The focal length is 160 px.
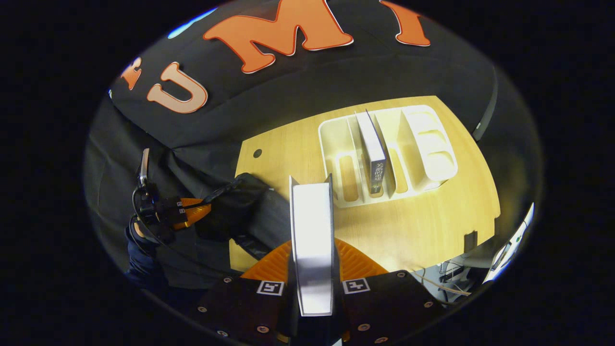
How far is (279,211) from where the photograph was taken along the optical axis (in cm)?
51.6

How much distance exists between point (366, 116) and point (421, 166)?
0.20 meters

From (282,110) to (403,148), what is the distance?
51.7 cm

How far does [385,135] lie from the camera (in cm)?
44.6

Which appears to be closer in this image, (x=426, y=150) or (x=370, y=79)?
(x=426, y=150)

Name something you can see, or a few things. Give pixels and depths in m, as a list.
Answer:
- book [312, 240]: 0.113 m

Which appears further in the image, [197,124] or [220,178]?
[220,178]

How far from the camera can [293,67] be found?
1.222 feet

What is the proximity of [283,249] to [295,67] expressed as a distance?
20.96 inches

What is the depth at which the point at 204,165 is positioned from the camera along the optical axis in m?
0.88

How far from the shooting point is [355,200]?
0.46 meters

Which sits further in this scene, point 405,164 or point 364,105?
point 364,105

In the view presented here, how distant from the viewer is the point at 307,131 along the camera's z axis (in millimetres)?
681

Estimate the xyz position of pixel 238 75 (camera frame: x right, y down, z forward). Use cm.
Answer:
(-23.4, -38.0, 36.3)

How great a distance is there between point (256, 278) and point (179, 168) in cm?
96.2

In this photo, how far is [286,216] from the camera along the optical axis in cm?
50.3

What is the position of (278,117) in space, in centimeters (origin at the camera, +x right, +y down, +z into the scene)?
(-14.1, -31.7, 66.0)

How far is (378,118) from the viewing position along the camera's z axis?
379mm
